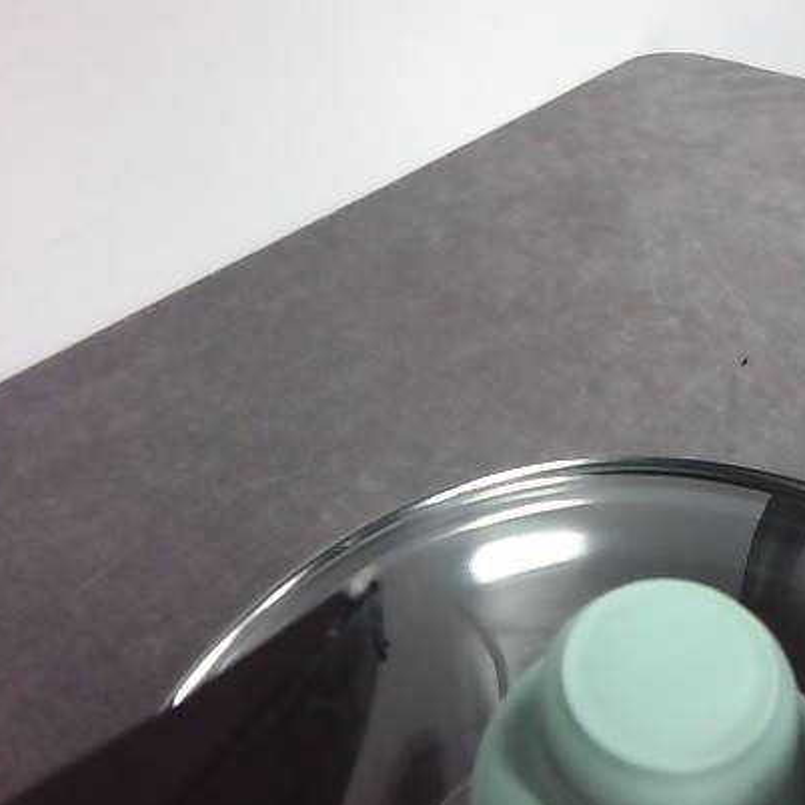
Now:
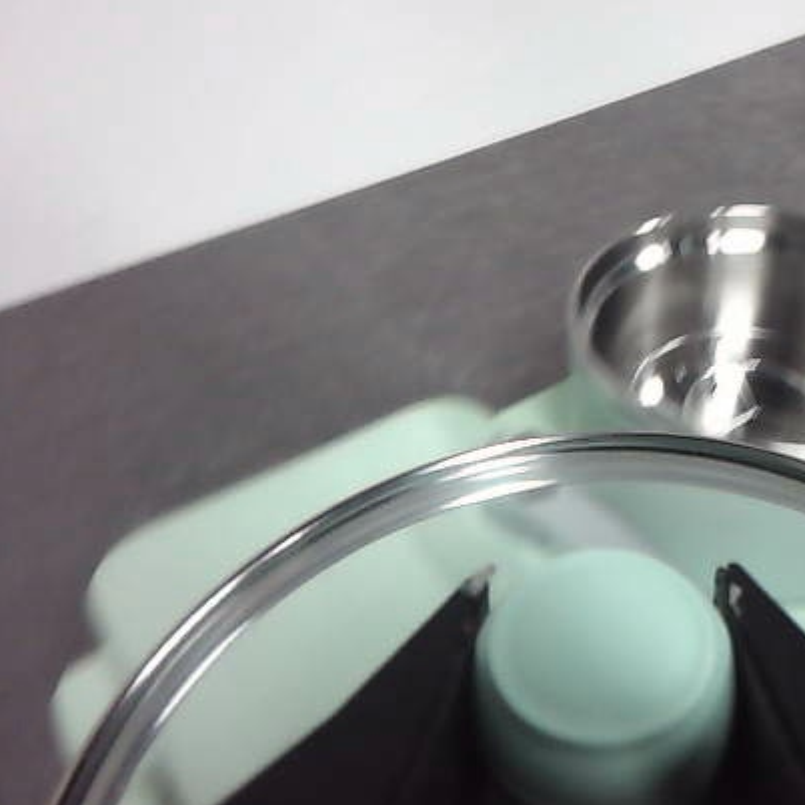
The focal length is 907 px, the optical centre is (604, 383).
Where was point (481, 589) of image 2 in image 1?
on the gripper
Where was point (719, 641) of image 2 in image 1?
on the gripper
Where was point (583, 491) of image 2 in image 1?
moved
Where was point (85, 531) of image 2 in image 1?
out of view
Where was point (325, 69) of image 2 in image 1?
out of view
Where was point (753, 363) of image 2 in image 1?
hidden
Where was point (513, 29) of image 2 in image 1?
[114, 147]
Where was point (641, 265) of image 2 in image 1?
hidden
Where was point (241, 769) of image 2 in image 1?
out of view
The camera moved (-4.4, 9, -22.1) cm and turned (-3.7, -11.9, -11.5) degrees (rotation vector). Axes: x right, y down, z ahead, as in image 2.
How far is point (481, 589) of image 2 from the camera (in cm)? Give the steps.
Match in image 1: it moves with the camera, so can't triangulate
Estimated depth ≈ 11.6 cm
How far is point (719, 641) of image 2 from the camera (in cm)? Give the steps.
Match in image 1: it moves with the camera, so can't triangulate
Estimated depth ≈ 9.8 cm
